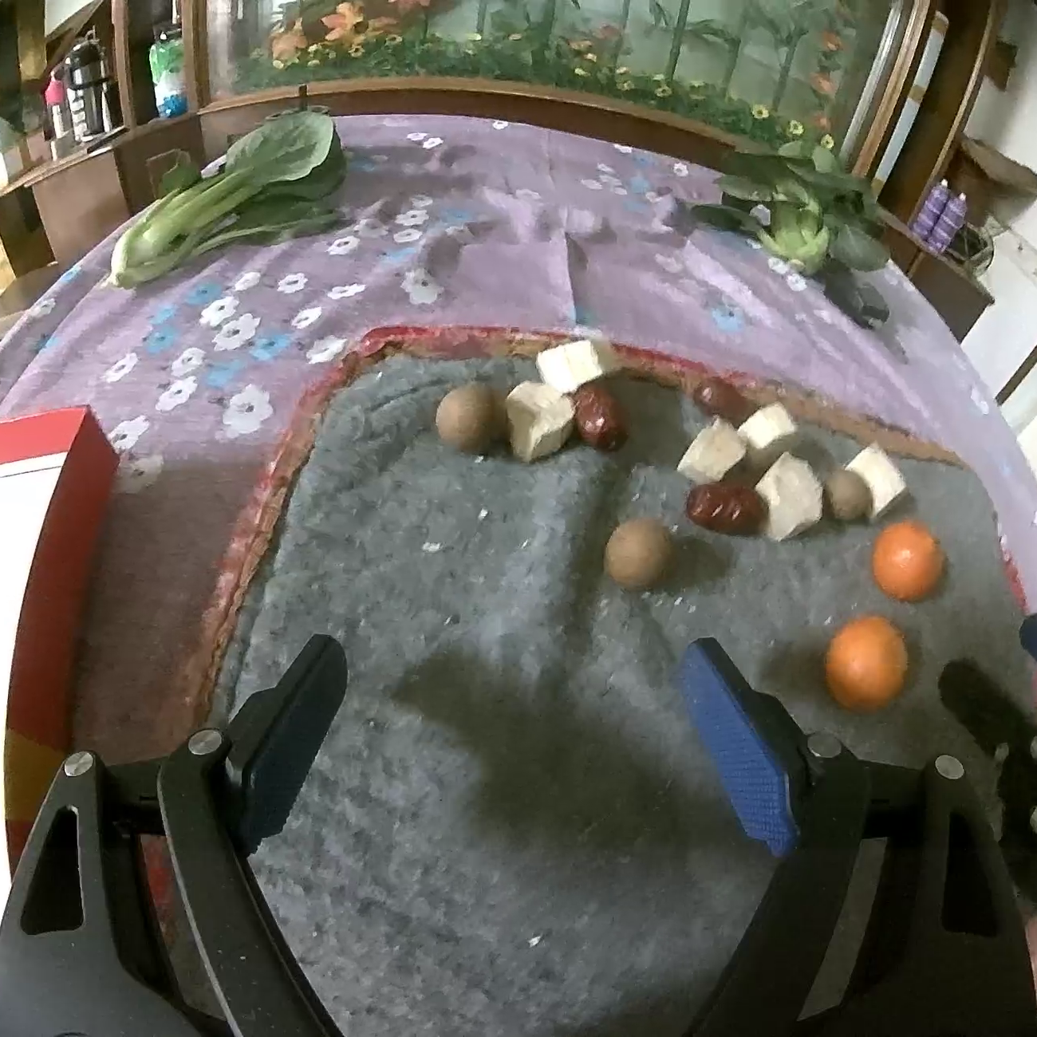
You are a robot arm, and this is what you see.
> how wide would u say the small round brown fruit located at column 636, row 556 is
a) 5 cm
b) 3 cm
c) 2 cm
c
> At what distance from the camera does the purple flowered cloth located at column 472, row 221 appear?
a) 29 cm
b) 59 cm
a
